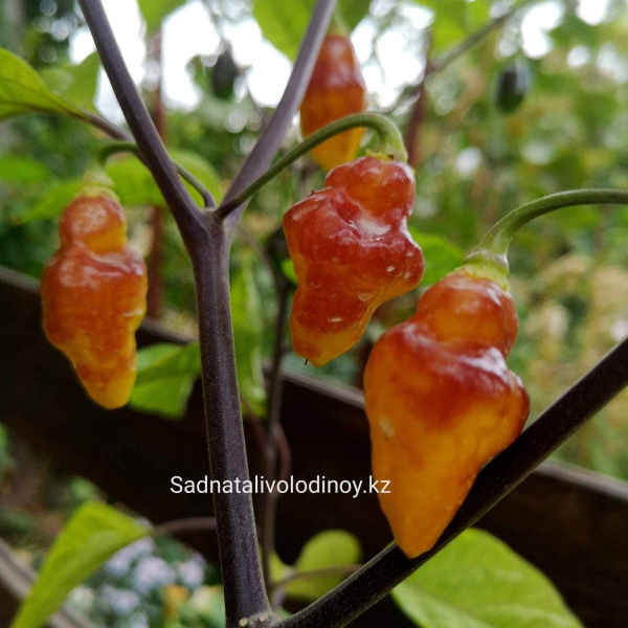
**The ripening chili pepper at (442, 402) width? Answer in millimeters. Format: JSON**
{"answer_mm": 25}

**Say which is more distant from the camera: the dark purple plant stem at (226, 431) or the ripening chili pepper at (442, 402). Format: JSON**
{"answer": "dark purple plant stem"}

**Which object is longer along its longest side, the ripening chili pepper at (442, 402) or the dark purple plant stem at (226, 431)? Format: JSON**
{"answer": "dark purple plant stem"}

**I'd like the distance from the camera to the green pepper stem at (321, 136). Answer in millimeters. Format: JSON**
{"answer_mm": 160}

